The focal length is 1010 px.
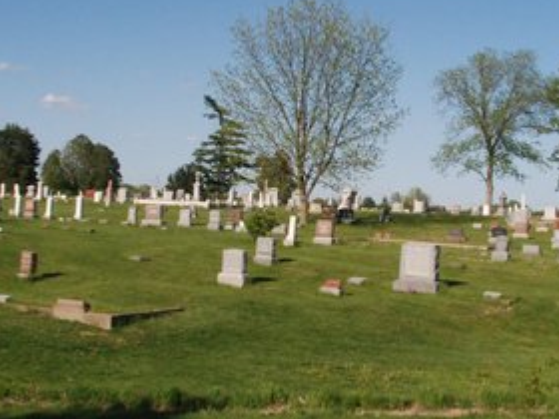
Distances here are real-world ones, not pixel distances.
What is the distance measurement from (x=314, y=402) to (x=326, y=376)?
2.00 meters

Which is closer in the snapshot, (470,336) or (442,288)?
(470,336)

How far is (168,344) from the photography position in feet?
71.8

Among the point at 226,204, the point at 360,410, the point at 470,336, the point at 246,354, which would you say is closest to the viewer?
the point at 360,410

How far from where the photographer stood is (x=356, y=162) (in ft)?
211

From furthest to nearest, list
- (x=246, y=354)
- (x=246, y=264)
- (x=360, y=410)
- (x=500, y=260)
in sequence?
(x=500, y=260), (x=246, y=264), (x=246, y=354), (x=360, y=410)

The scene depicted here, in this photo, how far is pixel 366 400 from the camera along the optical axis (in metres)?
17.8

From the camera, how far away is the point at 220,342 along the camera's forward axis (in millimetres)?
22500

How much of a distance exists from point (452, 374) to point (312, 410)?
4.03 m

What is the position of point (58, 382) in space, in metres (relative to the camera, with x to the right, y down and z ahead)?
(-3.76, 2.96, 18.17)

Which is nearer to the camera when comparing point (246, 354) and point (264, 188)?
point (246, 354)

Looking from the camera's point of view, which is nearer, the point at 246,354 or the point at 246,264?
the point at 246,354

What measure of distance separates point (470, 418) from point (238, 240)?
26.1 meters

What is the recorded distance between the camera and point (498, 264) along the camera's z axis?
39079mm

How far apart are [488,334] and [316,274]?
799 centimetres

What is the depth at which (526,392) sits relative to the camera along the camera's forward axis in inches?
667

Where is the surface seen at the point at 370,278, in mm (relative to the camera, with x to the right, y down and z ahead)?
(2978, 2250, 32976)

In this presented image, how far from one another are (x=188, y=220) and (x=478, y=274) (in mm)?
19224

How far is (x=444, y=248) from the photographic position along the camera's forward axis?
150 ft

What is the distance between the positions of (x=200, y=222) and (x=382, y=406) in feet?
121

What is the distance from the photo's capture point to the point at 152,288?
28859 millimetres

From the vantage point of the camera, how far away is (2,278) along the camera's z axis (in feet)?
95.6

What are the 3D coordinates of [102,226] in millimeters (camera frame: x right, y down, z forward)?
(-8058, 751, 47958)
